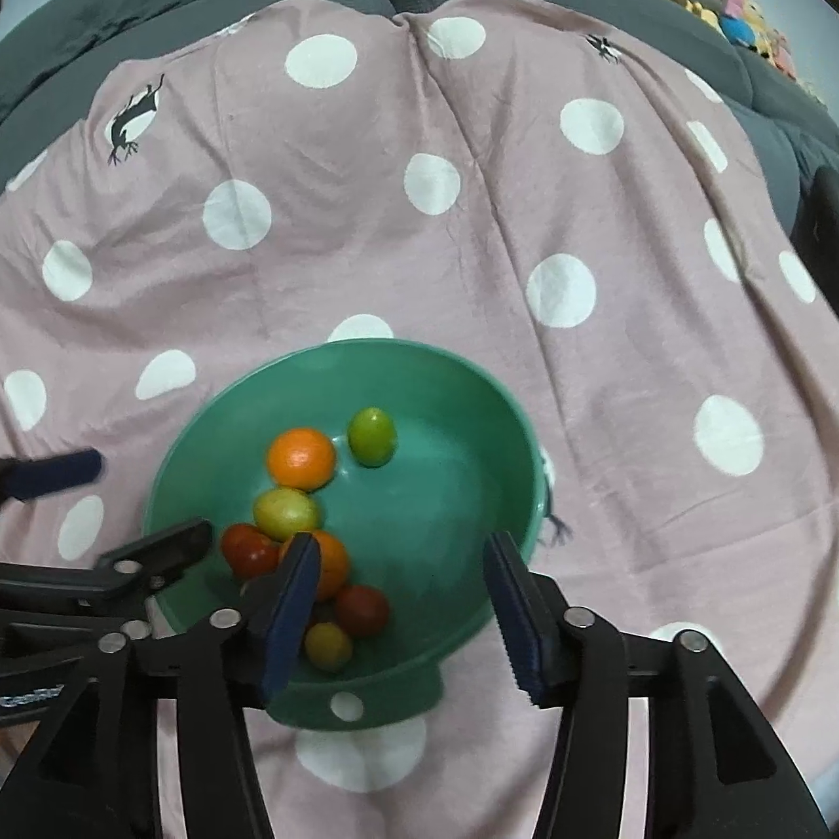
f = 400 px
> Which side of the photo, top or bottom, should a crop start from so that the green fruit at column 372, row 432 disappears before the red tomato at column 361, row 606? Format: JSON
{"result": "top"}
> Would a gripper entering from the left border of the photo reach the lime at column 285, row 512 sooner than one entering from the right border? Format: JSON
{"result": "yes"}
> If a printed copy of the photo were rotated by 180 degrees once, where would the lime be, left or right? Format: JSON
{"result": "right"}
